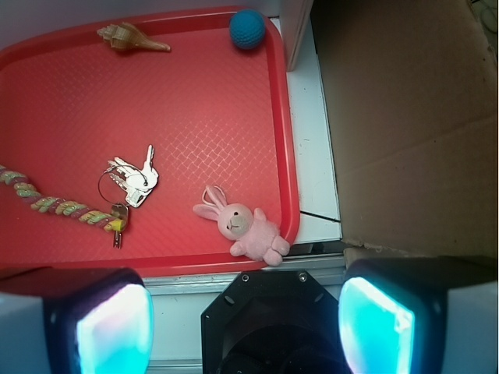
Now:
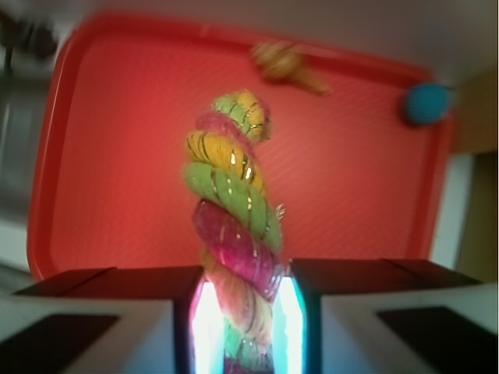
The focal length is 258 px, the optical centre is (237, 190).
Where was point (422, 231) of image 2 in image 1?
[284, 134]
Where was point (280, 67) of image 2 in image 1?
[117, 39]
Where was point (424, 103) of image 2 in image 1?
[241, 26]
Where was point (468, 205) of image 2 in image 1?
[328, 101]
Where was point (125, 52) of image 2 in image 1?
[13, 72]
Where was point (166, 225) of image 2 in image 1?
[63, 195]
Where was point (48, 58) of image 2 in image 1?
out of view
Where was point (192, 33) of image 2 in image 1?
[54, 40]
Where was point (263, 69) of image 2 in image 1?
[112, 48]
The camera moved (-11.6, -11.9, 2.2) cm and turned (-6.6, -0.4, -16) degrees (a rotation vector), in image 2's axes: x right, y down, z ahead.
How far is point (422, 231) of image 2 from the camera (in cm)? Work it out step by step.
Same point in image 1: (284, 134)
Lens distortion: too large to triangulate
Depth by eye ≈ 25.3 cm
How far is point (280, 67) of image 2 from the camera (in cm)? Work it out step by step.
Same point in image 1: (117, 39)
Lens distortion: too large to triangulate
Depth by eye ≈ 23.8 cm
